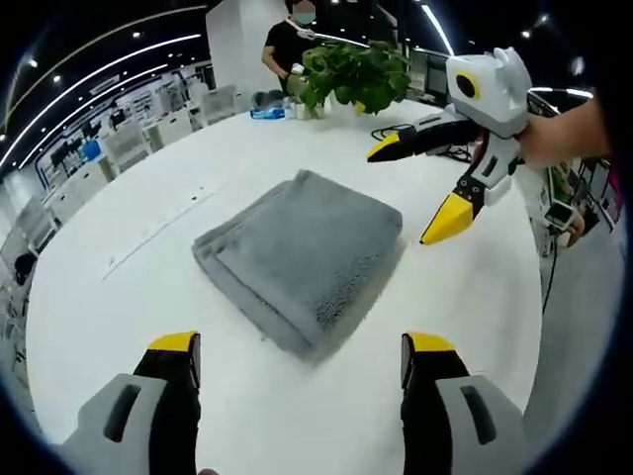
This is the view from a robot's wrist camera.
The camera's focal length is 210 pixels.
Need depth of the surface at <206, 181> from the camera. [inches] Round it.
15 in
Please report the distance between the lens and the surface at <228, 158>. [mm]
454 mm
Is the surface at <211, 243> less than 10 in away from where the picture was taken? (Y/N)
Y
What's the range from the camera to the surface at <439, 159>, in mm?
428 mm
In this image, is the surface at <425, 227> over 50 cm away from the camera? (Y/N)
N
